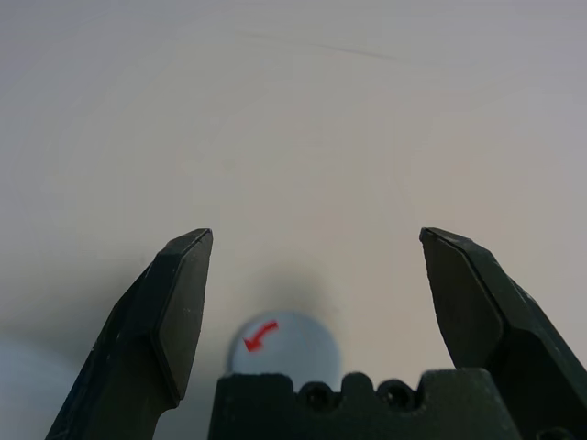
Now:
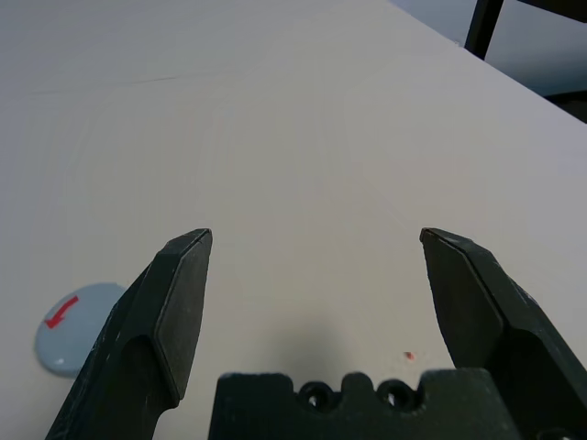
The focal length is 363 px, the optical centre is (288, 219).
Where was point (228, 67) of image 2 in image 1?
[435, 56]
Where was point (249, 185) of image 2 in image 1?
[462, 225]
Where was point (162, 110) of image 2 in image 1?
[361, 91]
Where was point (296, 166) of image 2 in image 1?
[519, 218]
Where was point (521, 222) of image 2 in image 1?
out of view
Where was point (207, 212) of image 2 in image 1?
[414, 244]
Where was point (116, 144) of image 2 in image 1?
[312, 119]
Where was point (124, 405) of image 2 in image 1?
on the gripper
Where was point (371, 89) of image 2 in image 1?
out of view
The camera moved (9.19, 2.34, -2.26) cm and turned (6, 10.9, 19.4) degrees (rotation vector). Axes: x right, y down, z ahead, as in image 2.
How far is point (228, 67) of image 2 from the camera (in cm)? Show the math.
Same point in image 1: (435, 56)
Lens distortion: small
Corrected for the turn = (435, 56) rotated by (-6, -10.9, -19.4) degrees = (306, 80)
Parallax in x = 306 - 228 = 78 px
Pixels from centre = 306 - 288 = 18 px
Depth = (focal length * move right - pixels from centre * move ahead) / parallax = (363 * 9.19 - 18 * (-2.26)) / 78 = (3335.97 - (-40.68)) / 78 = 3376.65 / 78 = 43.3 cm
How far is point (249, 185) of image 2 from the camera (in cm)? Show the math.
Same point in image 1: (462, 225)
Lens distortion: small
Corrected for the turn = (462, 225) rotated by (-6, -10.9, -19.4) degrees = (383, 218)
Parallax in x = 383 - 249 = 134 px
Pixels from centre = 383 - 288 = 95 px
Depth = (focal length * move right - pixels from centre * move ahead) / parallax = (363 * 9.19 - 95 * (-2.26)) / 134 = (3335.97 - (-214.7)) / 134 = 3550.67 / 134 = 26.5 cm
